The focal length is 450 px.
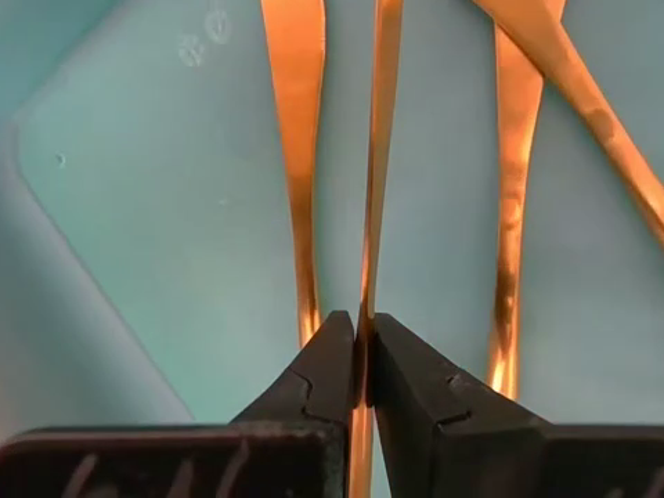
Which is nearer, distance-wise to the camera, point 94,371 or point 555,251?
point 555,251

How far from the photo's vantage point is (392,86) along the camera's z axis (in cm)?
11.0

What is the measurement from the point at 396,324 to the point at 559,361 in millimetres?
52

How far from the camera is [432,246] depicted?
0.118 metres

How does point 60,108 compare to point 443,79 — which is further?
point 60,108

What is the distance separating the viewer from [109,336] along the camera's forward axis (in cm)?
15.3

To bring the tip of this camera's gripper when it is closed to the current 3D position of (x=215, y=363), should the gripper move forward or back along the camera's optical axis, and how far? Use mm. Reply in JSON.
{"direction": "forward", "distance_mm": 37}

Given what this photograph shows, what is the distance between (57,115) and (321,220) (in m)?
0.088

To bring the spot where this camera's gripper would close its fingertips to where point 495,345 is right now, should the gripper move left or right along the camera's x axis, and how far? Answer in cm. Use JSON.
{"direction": "right", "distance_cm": 3.6}

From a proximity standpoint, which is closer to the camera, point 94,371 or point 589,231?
point 589,231

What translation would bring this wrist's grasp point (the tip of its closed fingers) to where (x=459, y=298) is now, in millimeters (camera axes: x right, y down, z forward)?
(27, -7, 10)

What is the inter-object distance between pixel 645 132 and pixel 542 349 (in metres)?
0.057

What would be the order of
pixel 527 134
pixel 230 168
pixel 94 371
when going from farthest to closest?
pixel 94 371 > pixel 230 168 > pixel 527 134

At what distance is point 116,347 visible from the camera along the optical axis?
0.504 ft

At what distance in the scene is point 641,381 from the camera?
0.114 m

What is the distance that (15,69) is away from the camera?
0.418 feet

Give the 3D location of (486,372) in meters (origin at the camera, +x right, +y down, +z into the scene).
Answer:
(0.042, 0.034, 0.123)

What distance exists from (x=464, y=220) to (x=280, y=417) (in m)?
0.074

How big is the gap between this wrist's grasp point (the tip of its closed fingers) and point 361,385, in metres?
0.019

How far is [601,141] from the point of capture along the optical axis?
0.101 m

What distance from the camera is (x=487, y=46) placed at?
0.336 ft

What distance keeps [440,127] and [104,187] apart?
0.335 ft

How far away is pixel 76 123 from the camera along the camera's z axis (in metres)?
0.134

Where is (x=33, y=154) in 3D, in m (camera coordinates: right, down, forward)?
(-0.096, -0.030, 0.140)

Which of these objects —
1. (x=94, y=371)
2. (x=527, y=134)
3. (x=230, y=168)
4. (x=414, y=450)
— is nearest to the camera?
(x=414, y=450)

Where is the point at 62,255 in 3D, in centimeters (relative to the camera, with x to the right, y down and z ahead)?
(-9.1, 0.2, 14.8)
